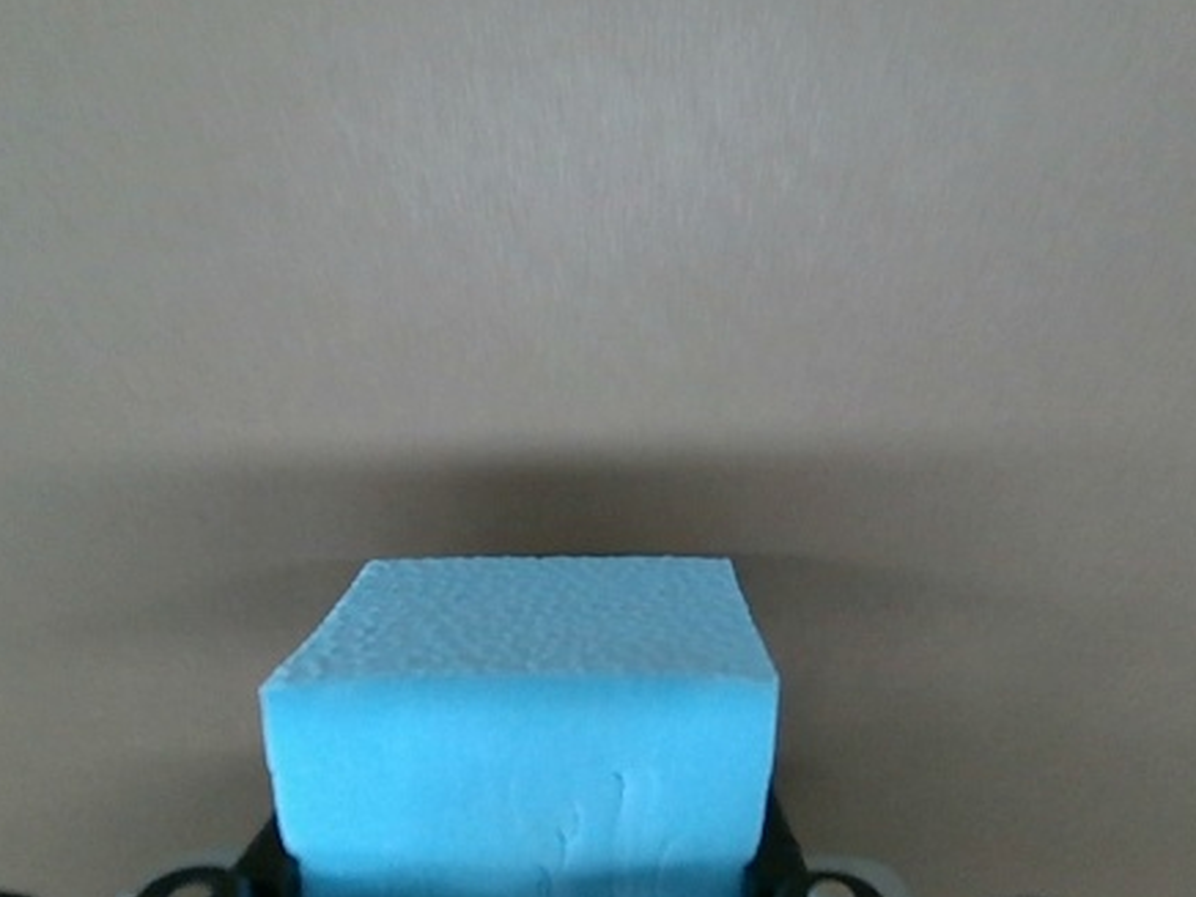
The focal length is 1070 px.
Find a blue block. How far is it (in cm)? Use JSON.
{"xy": [522, 747], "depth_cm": 12.0}
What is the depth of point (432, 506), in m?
0.17
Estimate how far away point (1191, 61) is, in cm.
16.2
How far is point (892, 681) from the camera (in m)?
0.17
